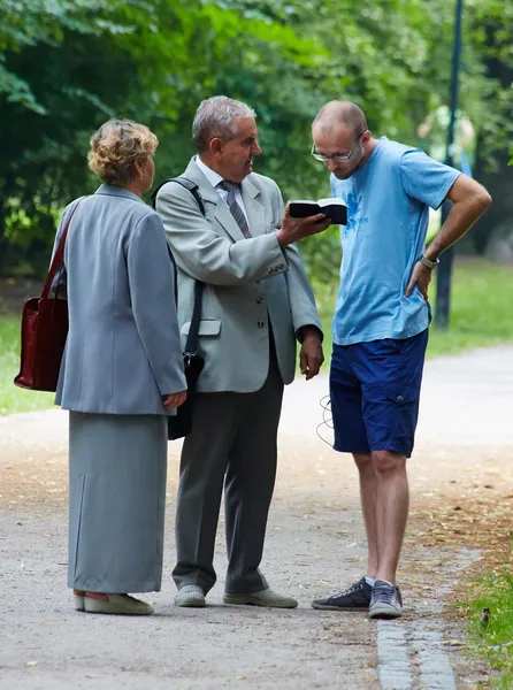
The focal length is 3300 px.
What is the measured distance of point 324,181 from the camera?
51125 mm

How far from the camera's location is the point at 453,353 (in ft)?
141

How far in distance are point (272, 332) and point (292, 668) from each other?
253 centimetres

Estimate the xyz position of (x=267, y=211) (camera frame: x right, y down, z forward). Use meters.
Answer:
(0.04, -0.52, 12.75)

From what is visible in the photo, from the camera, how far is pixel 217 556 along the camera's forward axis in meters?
15.2

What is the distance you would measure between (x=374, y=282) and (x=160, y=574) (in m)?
1.34

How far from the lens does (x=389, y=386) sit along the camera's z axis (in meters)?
12.2

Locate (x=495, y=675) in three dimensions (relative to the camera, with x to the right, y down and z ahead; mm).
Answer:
(740, 1025, 10234)

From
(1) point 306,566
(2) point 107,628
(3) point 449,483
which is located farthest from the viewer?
(3) point 449,483

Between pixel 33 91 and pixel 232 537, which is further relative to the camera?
pixel 33 91

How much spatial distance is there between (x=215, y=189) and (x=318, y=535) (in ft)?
14.6

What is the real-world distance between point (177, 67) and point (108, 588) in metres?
38.4

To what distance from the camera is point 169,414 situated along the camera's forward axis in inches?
473

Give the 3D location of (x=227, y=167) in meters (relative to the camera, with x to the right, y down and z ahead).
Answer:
(-0.11, -0.67, 12.42)

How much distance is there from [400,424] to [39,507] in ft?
19.6

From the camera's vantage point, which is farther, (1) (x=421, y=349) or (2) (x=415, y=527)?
(2) (x=415, y=527)

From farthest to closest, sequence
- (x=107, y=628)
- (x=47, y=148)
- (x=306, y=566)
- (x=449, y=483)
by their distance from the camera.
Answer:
1. (x=47, y=148)
2. (x=449, y=483)
3. (x=306, y=566)
4. (x=107, y=628)

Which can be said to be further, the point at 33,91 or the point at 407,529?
the point at 33,91

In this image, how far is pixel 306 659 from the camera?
34.7 ft

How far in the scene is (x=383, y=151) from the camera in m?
12.3

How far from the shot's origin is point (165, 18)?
159ft

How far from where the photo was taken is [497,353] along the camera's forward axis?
1727 inches

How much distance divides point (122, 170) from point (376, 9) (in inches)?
2147
